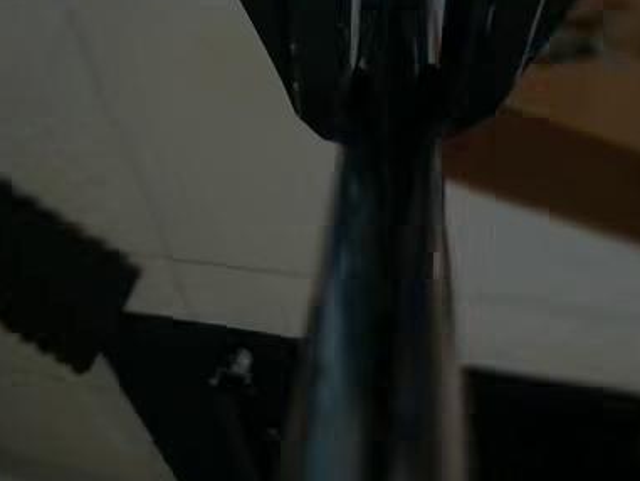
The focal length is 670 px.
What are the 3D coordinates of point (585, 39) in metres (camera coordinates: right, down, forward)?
(0.271, -0.205, 0.660)

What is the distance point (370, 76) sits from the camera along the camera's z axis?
0.09m

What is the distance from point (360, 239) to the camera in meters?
0.08

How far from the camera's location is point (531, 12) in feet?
0.24

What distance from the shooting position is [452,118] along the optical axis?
0.304 ft

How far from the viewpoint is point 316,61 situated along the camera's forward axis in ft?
0.26

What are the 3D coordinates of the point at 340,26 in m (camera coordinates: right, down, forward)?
(0.002, -0.025, 0.076)

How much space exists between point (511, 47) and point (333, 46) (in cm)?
2.2

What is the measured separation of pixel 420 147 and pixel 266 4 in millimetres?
29

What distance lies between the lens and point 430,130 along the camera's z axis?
0.09m

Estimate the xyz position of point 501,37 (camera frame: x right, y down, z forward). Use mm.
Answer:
(21, -24, 76)

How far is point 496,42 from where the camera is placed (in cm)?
7.7

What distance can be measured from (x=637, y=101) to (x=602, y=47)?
8.3 cm

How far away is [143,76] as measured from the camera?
3.019 feet

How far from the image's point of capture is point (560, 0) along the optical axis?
0.07 metres
